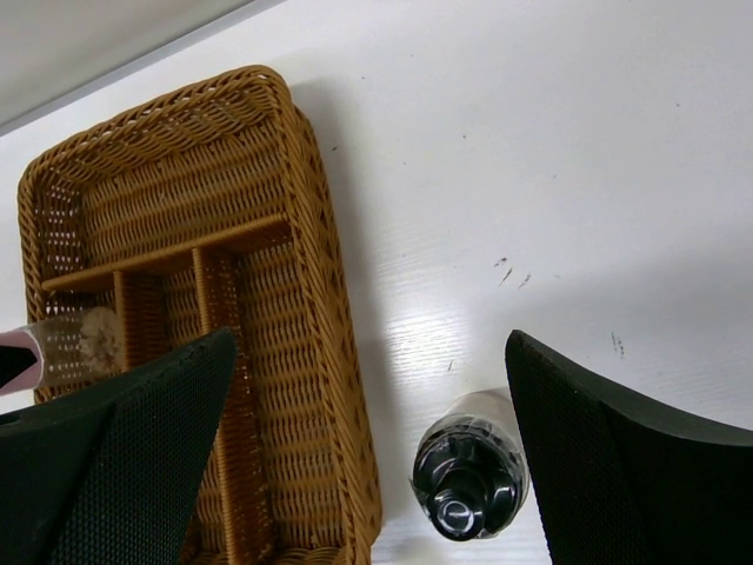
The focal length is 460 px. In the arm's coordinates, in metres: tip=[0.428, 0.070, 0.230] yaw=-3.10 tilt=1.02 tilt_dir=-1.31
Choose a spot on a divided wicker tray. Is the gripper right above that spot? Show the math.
Divided wicker tray: at (181, 214)
Where the gripper would land: (476, 334)
Error right in the image ≈ -0.269 m
Error up in the image ≈ 0.109 m
Image right, in the arm's axes = (cos(yaw), sin(yaw)) = (cos(-3.10), sin(-3.10)) = (-0.999, -0.042)
Image up, in the arm's axes = (-sin(yaw), cos(yaw)) = (0.042, -0.999)
Move = error right × image right + error up × image up = -0.269 × (-0.999, -0.042) + 0.109 × (0.042, -0.999) = (0.273, -0.098) m
Target = tip + move = (0.428, 0.070) + (0.273, -0.098) = (0.701, -0.028) m
Length of the move = √(0.273² + (-0.098)²) = 0.290 m
Lined up (within 0.02 m)? 0.290 ≥ 0.02, so no
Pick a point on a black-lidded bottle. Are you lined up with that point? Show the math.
Black-lidded bottle: at (472, 479)
Where the gripper would land: (476, 334)
Error right in the image ≈ 0.017 m
Error up in the image ≈ -0.069 m
Image right, in the arm's axes = (cos(yaw), sin(yaw)) = (cos(-3.10), sin(-3.10)) = (-0.999, -0.042)
Image up, in the arm's axes = (-sin(yaw), cos(yaw)) = (0.042, -0.999)
Move = error right × image right + error up × image up = 0.017 × (-0.999, -0.042) + (-0.069) × (0.042, -0.999) = (-0.020, 0.068) m
Target = tip + move = (0.428, 0.070) + (-0.020, 0.068) = (0.408, 0.138) m
Length of the move = √((-0.020)² + 0.068²) = 0.071 m
Lined up (within 0.02 m)? 0.071 ≥ 0.02, so no
